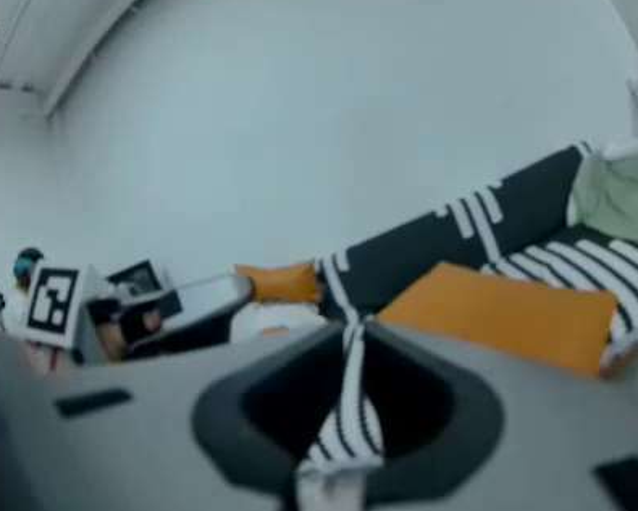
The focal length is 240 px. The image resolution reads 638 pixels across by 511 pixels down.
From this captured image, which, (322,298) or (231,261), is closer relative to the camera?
(322,298)

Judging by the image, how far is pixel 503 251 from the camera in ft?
2.689

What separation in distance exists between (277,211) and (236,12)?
3.686ft

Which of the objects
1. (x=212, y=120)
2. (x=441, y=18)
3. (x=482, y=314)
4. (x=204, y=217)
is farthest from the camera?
(x=204, y=217)

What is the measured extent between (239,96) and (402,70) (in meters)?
0.799

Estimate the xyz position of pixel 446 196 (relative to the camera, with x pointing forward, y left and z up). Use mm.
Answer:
(934, -548, 240)

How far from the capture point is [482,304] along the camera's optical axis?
0.473 m

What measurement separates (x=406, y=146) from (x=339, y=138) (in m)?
0.293

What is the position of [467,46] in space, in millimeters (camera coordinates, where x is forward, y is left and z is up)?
(689, -642, 890)

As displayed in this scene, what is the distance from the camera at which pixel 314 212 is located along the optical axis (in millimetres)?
1109

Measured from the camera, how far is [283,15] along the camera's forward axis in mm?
837

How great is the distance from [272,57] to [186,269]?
4.199 feet

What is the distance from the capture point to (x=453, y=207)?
0.887 metres

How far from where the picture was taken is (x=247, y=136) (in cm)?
107.8

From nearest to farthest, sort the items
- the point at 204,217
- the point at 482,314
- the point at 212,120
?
the point at 482,314, the point at 212,120, the point at 204,217

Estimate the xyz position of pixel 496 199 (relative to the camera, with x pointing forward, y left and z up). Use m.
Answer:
(0.811, -0.716, 0.201)

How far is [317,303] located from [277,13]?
1421 millimetres

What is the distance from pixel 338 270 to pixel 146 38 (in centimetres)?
193.3

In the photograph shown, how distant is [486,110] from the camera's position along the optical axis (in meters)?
0.768

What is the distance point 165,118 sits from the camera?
117.5 cm

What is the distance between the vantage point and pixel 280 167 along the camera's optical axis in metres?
1.084

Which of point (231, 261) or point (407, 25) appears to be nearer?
point (407, 25)

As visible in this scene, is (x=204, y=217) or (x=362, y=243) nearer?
(x=362, y=243)
